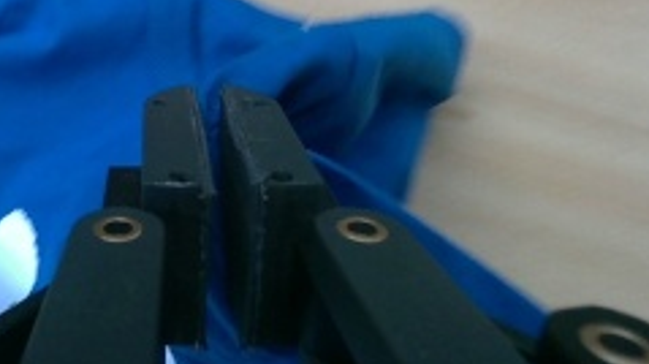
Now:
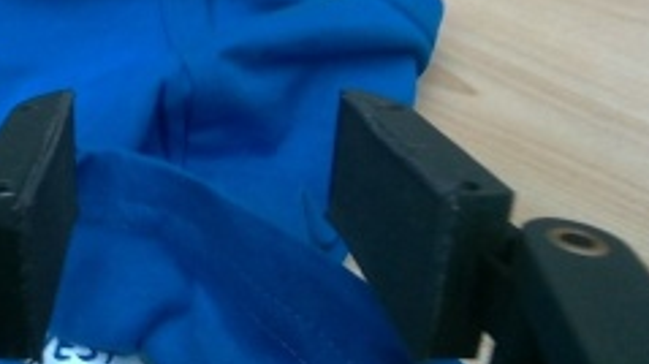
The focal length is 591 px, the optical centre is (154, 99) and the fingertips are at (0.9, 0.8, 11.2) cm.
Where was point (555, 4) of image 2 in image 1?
[536, 15]
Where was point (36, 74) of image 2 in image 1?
[38, 155]
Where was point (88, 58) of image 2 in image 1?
[85, 131]
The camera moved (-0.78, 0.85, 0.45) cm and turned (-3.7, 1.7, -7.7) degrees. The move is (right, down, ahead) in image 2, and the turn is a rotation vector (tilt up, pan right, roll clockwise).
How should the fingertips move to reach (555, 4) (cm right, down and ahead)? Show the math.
Match in image 1: (536, 15)
Lens distortion: small
Corrected for the turn = (536, 15) rotated by (3.7, -1.7, 7.7) degrees = (525, 28)
Shift in x = 525 - 555 = -30 px
Pixels from centre = 525 - 154 = 371 px
Depth = (focal length · move right - pixels from centre · move ahead) / shift = (591 · (-0.78) - 371 · 0.45) / (-30) = (-460.98 - 166.95) / (-30) = -627.93 / (-30) = 20.9 cm
Right of the camera = (x - centre x) · depth / focal length = (555 - 154) · 20.9 / 591 = 14.2 cm
Down from the camera = (y - centre y) · depth / focal length = (4 - 99) · 20.9 / 591 = -3.4 cm
From the fingertips = (right, down, depth) - fingertips = (14.2, -3.4, 20.9) - (0.9, 0.8, 11.2) = (13.3, -4.2, 9.7) cm
If I closed now, would that point be between the fingertips? no
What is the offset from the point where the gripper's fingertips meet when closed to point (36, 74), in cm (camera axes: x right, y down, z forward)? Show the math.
Match in image 1: (38, 155)
Lens distortion: small
Corrected for the turn = (38, 155) rotated by (3.7, -1.7, 7.7) degrees = (16, 100)
Shift in y = 100 - 74 = 26 px
Pixels from centre = 100 - 99 = 1 px
Depth = (focal length · move down - pixels from centre · move ahead) / shift = (591 · 0.85 - 1 · 0.45) / 26 = (502.35 - 0.45) / 26 = 501.9 / 26 = 19.3 cm
Right of the camera = (x - centre x) · depth / focal length = (36 - 154) · 19.3 / 591 = -3.9 cm
Down from the camera = (y - centre y) · depth / focal length = (74 - 99) · 19.3 / 591 = -0.8 cm
From the fingertips = (right, down, depth) - fingertips = (-3.9, -0.8, 19.3) - (0.9, 0.8, 11.2) = (-4.8, -1.6, 8.1) cm
If I closed now, would that point be between the fingertips? no
